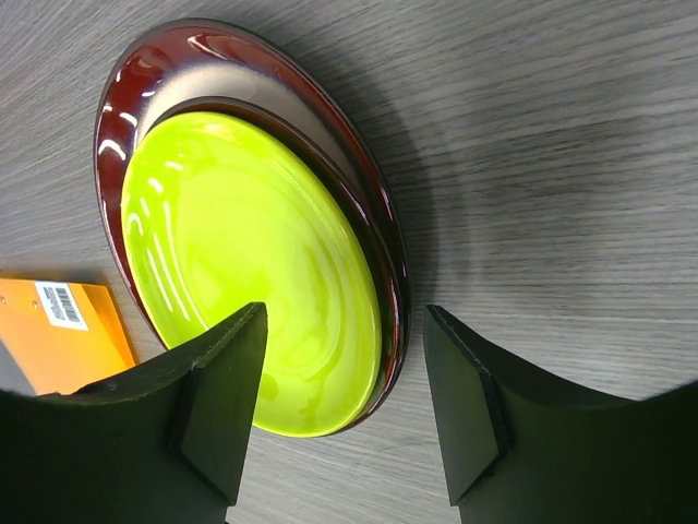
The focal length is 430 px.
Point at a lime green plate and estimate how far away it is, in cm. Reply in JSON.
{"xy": [231, 224], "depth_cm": 18.1}
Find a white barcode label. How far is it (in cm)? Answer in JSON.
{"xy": [59, 305], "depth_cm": 35.0}
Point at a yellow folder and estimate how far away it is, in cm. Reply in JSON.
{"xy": [61, 332], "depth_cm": 37.6}
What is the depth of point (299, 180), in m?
0.14
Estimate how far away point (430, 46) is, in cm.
14.0
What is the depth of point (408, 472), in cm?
22.1
